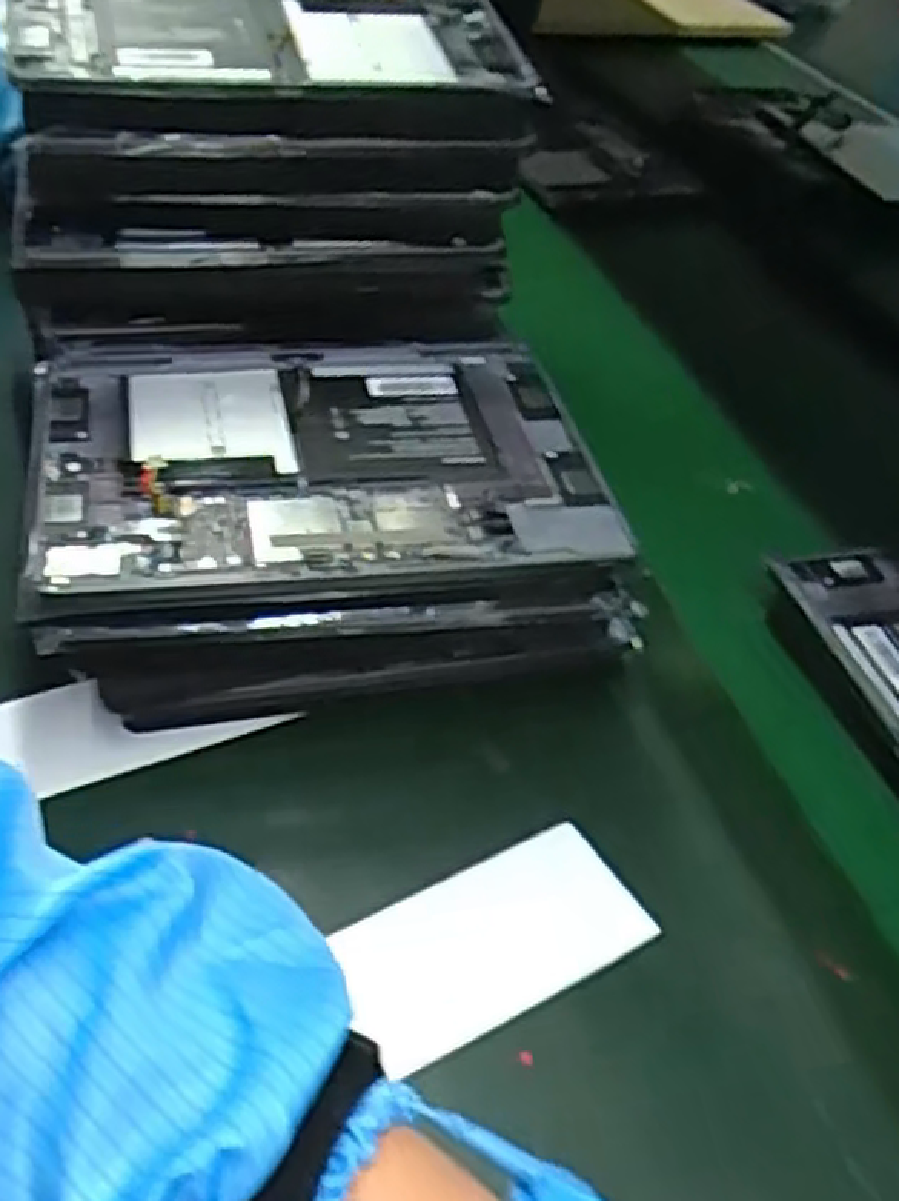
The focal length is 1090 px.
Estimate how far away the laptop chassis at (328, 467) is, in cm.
51.4
